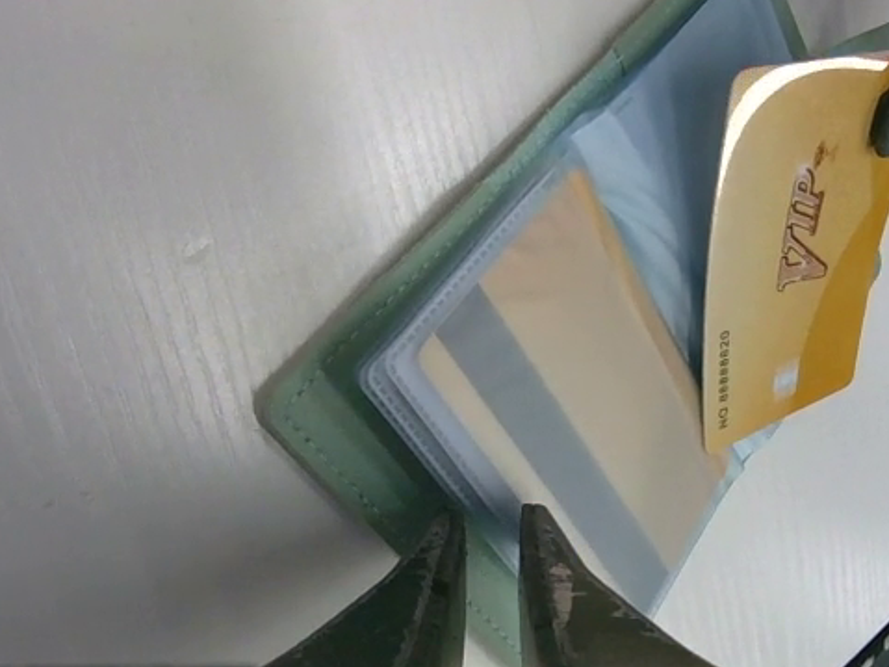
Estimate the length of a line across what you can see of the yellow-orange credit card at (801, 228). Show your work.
True size ≈ 8.2 cm
Endpoints: (768, 424), (830, 60)
Size in pixels = sqrt((830 - 768)^2 + (424 - 60)^2) = 369 px
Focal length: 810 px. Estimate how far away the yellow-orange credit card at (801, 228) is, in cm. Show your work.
Distance = focal length * true size / size in pixels = 810 * 8.2 / 369 = 18.0 cm
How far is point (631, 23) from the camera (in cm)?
16.7
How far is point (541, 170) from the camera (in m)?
0.150
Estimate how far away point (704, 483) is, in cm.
19.0
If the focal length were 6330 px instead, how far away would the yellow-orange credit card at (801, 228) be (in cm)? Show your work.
Distance = focal length * true size / size in pixels = 6330 * 8.2 / 369 = 140.7 cm
